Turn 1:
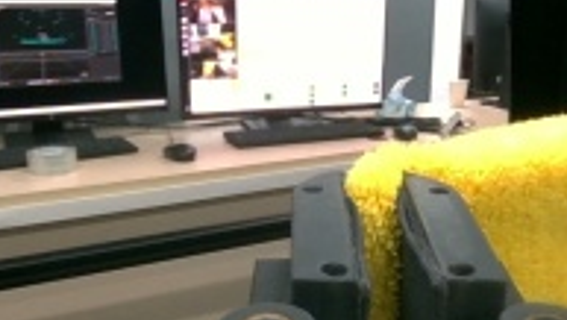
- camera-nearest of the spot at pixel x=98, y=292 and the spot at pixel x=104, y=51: The spot at pixel x=98, y=292
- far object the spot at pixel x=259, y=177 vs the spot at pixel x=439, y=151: The spot at pixel x=259, y=177
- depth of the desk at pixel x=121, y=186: 132 centimetres
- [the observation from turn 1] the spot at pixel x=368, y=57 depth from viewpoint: 190 centimetres
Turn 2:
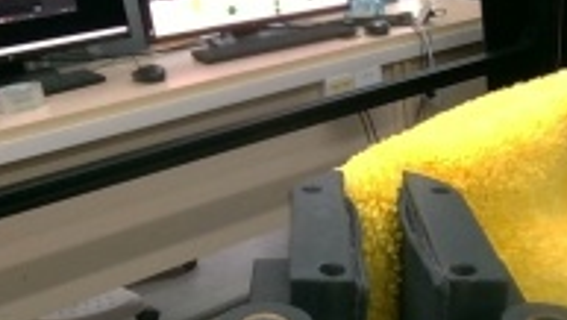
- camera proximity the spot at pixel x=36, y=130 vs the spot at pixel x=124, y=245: The spot at pixel x=36, y=130
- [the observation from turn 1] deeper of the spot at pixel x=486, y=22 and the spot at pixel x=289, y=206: The spot at pixel x=486, y=22
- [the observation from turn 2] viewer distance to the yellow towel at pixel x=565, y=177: 13 centimetres
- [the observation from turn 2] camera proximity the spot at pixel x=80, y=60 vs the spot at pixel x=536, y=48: The spot at pixel x=536, y=48
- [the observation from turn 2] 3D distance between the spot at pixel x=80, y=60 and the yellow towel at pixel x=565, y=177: 174 centimetres
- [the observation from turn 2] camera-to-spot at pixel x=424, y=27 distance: 171 centimetres
